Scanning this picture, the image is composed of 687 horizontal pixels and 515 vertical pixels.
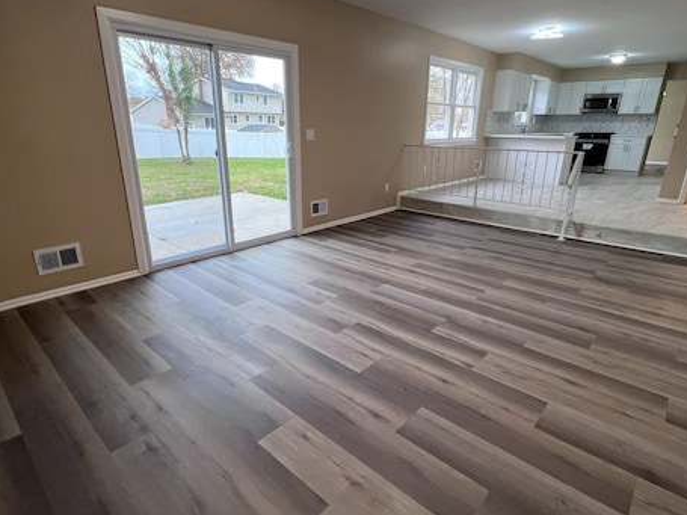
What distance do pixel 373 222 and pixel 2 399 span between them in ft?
13.9

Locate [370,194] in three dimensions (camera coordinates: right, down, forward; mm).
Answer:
(384, -934, 5542)

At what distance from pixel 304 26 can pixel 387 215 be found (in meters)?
2.72

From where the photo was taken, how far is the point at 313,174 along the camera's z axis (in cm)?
458

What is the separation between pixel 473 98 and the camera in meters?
7.26

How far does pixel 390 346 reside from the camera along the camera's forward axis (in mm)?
2315

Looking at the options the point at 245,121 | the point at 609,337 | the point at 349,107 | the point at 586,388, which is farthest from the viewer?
the point at 349,107

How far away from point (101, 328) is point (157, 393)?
0.90 metres

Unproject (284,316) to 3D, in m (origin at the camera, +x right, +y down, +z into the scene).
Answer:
(-0.42, 0.41, 2.64)

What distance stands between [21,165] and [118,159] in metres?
0.62

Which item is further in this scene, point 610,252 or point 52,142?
point 610,252

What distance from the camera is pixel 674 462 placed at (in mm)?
1567

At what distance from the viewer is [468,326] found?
2559 mm

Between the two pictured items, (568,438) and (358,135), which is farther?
(358,135)

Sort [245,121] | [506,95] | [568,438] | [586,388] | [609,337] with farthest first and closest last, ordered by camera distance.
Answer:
[506,95], [245,121], [609,337], [586,388], [568,438]

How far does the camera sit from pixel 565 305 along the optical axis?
2900mm

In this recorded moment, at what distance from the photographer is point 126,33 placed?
286 cm

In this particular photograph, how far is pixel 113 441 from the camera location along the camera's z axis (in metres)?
1.58

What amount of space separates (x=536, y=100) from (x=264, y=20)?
7433mm

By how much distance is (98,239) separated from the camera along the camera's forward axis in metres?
3.02

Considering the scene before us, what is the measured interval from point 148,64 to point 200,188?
44.7 inches

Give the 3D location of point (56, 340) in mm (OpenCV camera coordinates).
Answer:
(-1791, 516, 2292)

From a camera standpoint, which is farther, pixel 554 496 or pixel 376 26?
pixel 376 26
